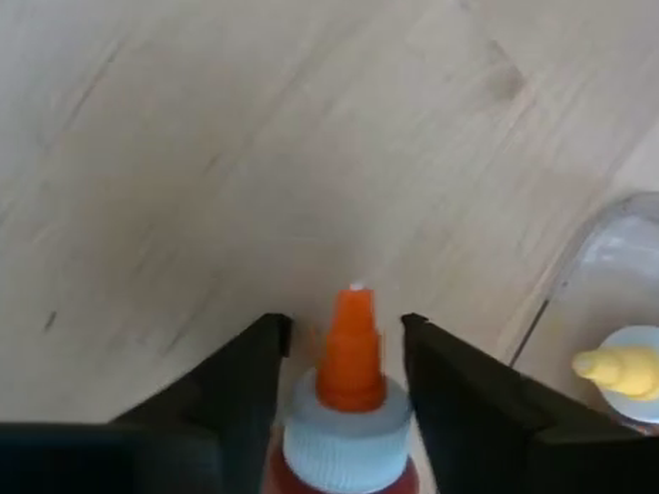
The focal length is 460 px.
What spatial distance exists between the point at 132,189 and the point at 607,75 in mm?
116

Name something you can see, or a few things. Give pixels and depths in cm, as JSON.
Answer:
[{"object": "orange-capped sauce bottle", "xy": [345, 412], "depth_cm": 8.9}]

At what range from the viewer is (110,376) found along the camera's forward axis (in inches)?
3.54

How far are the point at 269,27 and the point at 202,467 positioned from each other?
0.237ft

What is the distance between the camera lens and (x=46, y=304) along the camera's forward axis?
8.1cm

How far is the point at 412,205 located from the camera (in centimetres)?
10.7

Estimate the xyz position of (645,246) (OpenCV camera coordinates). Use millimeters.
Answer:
(97, 0, 148)

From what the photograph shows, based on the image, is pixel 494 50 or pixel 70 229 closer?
pixel 70 229

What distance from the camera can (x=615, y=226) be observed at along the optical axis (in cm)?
13.9

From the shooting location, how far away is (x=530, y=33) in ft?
0.348

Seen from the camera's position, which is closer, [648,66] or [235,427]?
[235,427]

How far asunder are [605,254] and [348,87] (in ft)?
0.322

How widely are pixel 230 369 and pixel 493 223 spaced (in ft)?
0.255

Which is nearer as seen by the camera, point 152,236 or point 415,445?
point 152,236

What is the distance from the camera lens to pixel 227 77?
0.270 feet

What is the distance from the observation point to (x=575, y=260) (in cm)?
13.7

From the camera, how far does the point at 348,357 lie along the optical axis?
91 millimetres

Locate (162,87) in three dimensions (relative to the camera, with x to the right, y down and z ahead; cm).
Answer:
(-2.9, -2.8, 7.8)
